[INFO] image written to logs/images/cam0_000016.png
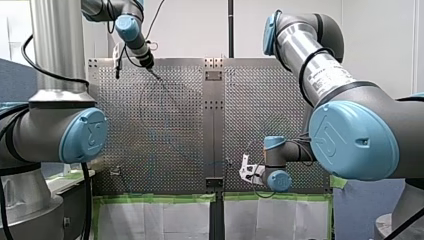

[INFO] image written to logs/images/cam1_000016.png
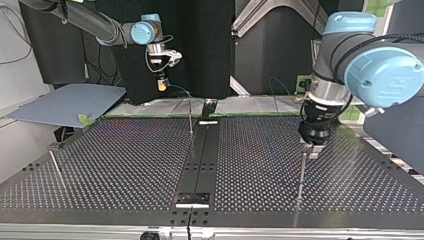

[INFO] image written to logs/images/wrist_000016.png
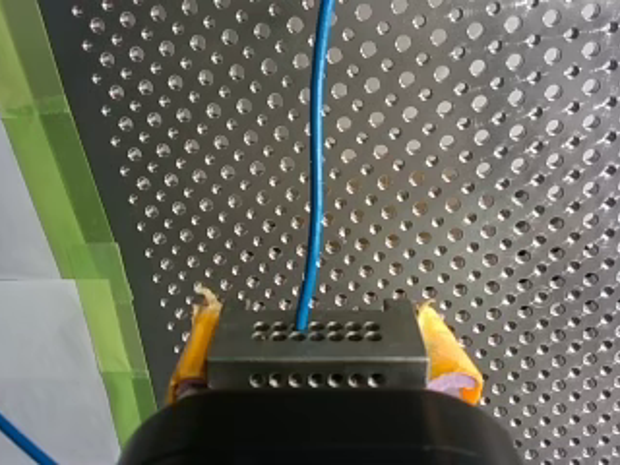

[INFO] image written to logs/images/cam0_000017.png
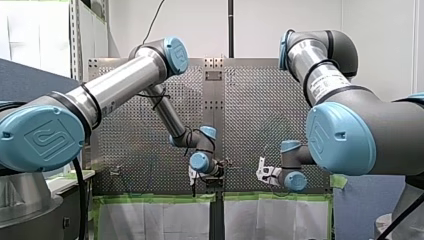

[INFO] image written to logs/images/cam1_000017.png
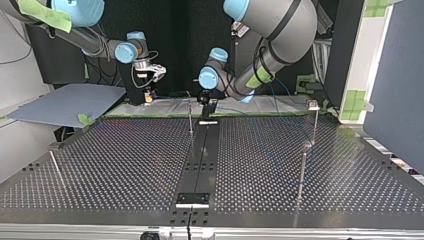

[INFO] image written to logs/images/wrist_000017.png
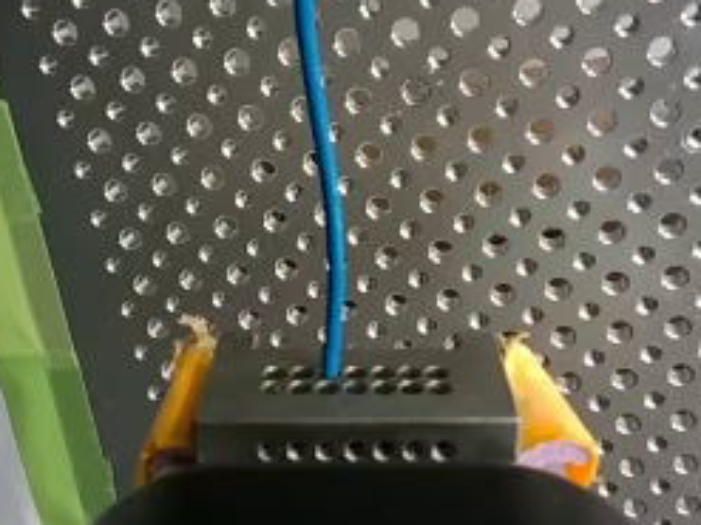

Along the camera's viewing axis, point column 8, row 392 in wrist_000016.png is 492mm out.
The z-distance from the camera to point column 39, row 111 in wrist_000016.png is 384mm.
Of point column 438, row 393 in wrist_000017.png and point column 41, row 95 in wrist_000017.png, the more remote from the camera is point column 41, row 95 in wrist_000017.png.
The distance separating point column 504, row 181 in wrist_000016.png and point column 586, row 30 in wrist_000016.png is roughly 93mm.
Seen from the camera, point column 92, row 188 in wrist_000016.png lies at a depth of 400mm.
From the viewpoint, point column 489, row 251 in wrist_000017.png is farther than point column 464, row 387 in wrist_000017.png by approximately 203mm.
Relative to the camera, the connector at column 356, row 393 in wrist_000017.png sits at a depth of 112mm.
